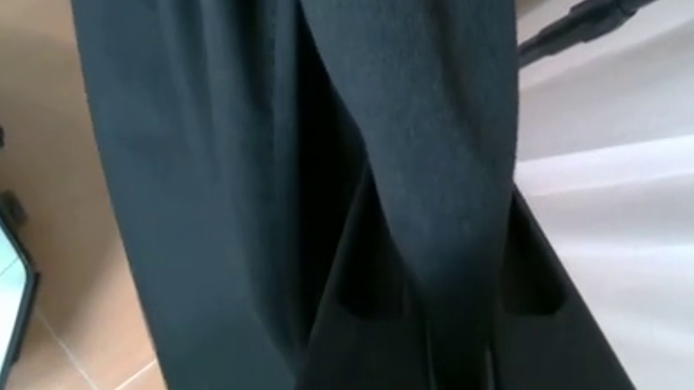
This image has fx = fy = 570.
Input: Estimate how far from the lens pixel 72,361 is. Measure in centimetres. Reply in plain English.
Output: The camera sees pixel 72,361 at a depth of 103.9 cm.
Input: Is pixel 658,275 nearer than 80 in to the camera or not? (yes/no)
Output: Yes
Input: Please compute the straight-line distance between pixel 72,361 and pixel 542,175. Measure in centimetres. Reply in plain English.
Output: Going straight from pixel 72,361 to pixel 542,175 covers 90.1 cm.
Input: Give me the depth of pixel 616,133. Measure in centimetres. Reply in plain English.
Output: From the lens, pixel 616,133 is about 76.3 cm away.
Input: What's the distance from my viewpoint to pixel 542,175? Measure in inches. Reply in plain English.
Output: Pixel 542,175 sits 39.6 in from the camera.
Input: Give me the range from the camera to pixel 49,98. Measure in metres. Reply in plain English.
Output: The depth of pixel 49,98 is 1.060 m.
